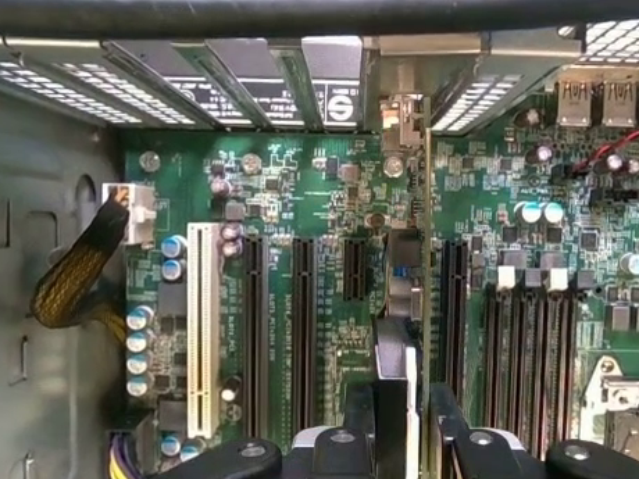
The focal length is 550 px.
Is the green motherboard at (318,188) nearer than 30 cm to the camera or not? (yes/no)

Yes

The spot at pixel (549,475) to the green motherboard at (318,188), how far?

About 15 cm

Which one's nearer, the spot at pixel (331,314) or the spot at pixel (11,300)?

The spot at pixel (11,300)

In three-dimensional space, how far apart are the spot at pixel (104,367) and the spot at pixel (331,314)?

About 10 cm

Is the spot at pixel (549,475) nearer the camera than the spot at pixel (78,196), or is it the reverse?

The spot at pixel (549,475)

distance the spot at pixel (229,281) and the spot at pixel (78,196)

About 7 cm

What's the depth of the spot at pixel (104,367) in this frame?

About 23 cm

